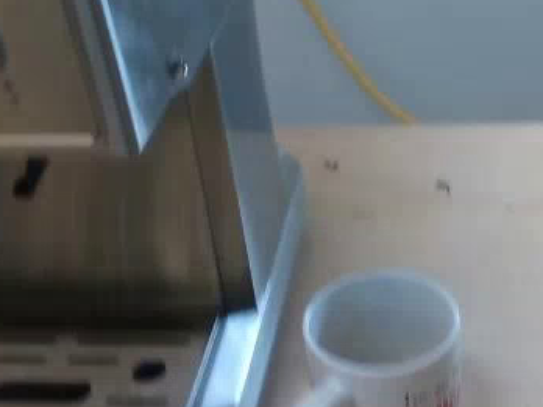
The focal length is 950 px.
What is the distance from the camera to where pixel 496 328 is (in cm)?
60.2

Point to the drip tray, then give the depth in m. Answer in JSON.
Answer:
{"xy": [16, 390], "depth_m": 0.532}

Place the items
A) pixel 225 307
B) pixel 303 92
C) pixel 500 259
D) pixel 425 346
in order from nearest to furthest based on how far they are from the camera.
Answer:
pixel 425 346 → pixel 225 307 → pixel 500 259 → pixel 303 92

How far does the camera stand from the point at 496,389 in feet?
1.834

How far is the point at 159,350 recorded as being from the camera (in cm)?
54.2

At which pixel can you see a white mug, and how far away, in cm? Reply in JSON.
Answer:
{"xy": [378, 375], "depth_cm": 45.6}

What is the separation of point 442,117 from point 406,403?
3.845 feet

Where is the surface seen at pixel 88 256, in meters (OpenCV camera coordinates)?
(-0.106, 0.031, 0.565)

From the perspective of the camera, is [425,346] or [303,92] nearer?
[425,346]

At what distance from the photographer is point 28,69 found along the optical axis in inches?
15.14

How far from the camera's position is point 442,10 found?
1.480m

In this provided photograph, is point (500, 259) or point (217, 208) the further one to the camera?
point (500, 259)

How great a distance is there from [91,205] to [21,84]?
0.529 ft

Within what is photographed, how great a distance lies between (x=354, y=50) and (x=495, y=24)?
0.747 feet

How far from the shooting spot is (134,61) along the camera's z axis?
397mm

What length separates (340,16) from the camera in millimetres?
1526

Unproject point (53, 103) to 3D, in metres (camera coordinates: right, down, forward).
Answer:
(-0.086, -0.039, 0.392)

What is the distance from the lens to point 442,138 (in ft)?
2.648

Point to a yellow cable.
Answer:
[319, 21]

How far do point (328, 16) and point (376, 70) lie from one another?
119mm
